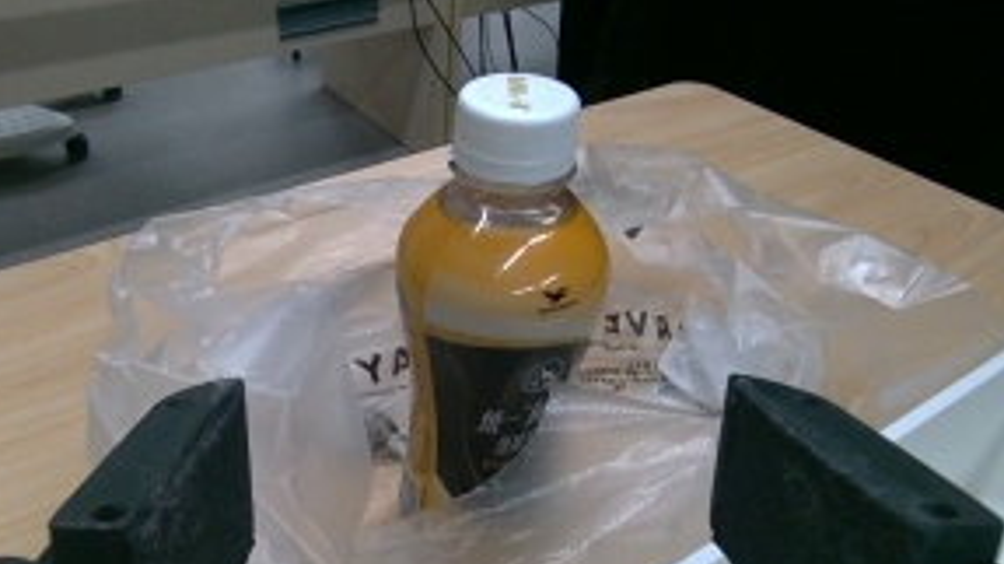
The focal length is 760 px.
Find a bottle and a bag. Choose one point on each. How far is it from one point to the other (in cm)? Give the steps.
Bottle: at (505, 299), depth ≈ 18.9 cm
Bag: at (264, 338), depth ≈ 26.6 cm
Offset across the image ≈ 7.4 cm
Depth offset = 26.6 − 18.9 = 7.7 cm
Distance = √(offset across the image² + depth offset²) = √(7.4² + 7.7²) = 10.7 cm
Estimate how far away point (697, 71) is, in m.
1.489
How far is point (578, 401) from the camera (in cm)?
19.8
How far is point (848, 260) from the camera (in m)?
0.301
